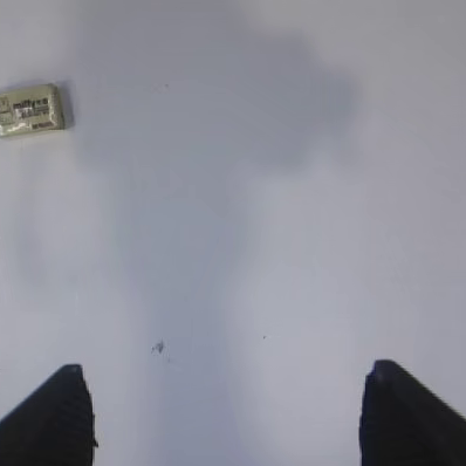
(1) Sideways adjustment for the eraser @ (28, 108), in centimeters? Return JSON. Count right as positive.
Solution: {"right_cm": -9.3}
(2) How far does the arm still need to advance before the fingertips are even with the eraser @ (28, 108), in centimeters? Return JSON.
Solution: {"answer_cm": 19.6}
